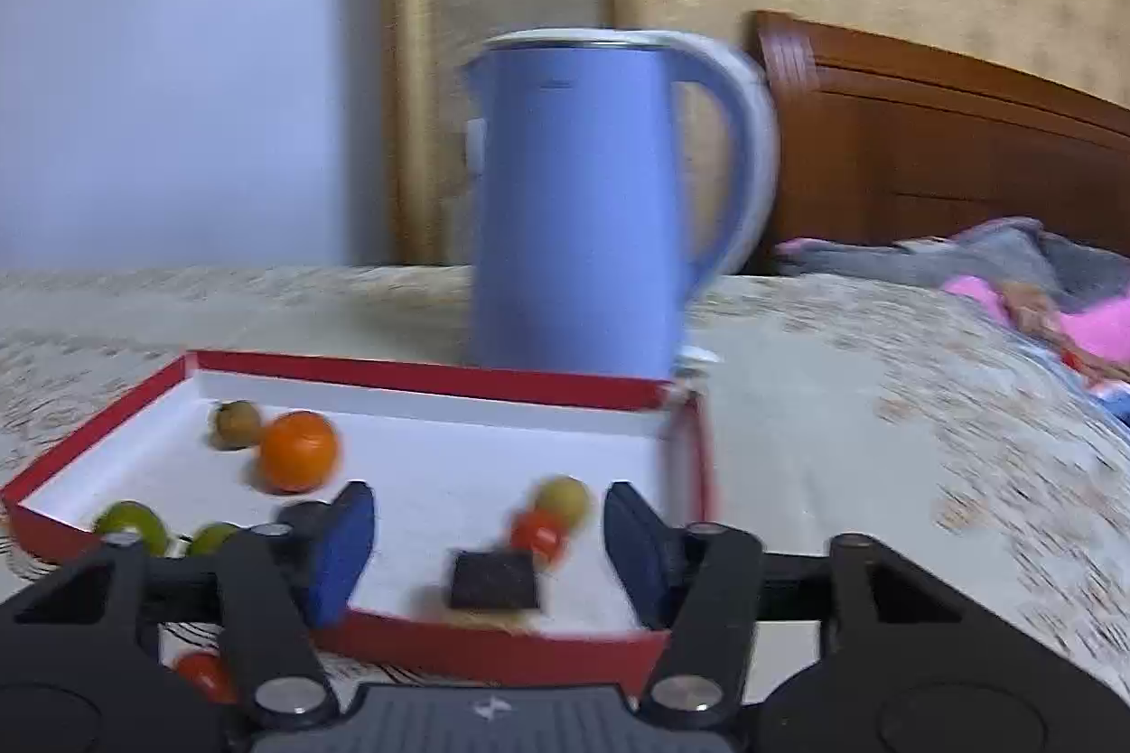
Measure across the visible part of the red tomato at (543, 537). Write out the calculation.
Physical size ≈ 2.4 cm
Edges: (516, 519), (563, 550)
Size in pixels = √((563 − 516)² + (550 − 519)²) = 56 px
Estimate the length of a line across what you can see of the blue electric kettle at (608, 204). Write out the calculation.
Physical size ≈ 18.9 cm
Edges: (477, 204), (771, 204)
Size in pixels = 771 − 477 = 294 px
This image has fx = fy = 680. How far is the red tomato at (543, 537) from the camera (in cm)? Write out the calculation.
Distance from the camera = focal length × physical size ÷ size in pixels = 680 × 2.4 ÷ 56 = 29.1 cm
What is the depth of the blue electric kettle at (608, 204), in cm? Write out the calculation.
Distance from the camera = focal length × physical size ÷ size in pixels = 680 × 18.9 ÷ 294 = 43.7 cm
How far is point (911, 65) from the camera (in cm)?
108.6
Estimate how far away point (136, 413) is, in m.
0.367
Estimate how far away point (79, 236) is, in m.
1.084
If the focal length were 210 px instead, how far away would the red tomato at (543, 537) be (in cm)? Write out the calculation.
Distance from the camera = focal length × physical size ÷ size in pixels = 210 × 2.4 ÷ 56 = 9.0 cm
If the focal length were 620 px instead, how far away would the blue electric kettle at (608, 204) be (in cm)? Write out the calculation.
Distance from the camera = focal length × physical size ÷ size in pixels = 620 × 18.9 ÷ 294 = 39.9 cm
